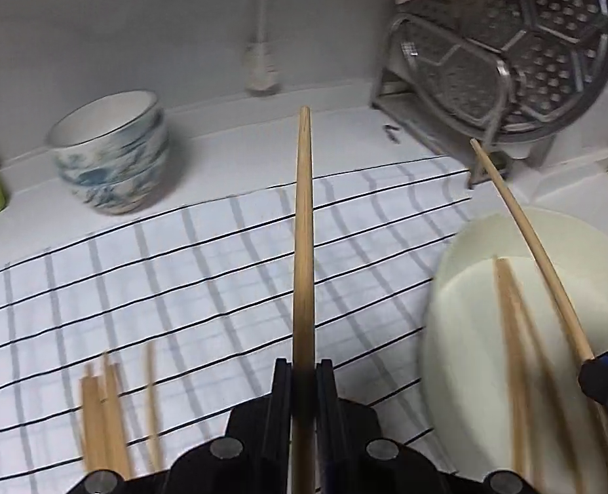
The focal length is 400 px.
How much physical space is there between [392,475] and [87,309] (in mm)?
313

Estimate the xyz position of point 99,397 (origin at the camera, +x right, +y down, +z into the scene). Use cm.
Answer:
(-15.2, 10.9, 25.4)

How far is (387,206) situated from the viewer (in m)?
0.420

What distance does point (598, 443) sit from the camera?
228 millimetres

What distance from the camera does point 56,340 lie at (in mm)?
281

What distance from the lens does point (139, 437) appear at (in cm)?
24.1

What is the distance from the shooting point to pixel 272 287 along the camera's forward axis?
13.44 inches

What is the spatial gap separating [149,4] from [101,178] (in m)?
0.206

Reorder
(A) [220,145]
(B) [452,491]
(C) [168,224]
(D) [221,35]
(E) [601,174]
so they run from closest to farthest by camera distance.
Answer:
(B) [452,491]
(C) [168,224]
(D) [221,35]
(A) [220,145]
(E) [601,174]

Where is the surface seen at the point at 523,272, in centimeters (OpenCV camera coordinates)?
(21.2, 2.2, 34.5)

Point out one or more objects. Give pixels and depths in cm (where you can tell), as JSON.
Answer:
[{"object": "single wooden chopstick", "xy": [302, 251]}, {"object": "metal rack", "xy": [448, 94], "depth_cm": 46.4}, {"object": "checked cloth", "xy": [42, 303], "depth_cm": 29.9}, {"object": "perforated steel steamer plate", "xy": [540, 2], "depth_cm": 31.3}]

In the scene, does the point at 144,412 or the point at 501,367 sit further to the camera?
the point at 501,367

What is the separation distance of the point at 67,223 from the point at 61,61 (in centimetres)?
18.3

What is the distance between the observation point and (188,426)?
0.826ft

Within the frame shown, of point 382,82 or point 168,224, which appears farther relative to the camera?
point 382,82

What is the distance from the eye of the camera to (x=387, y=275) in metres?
0.362

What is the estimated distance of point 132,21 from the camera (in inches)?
14.22
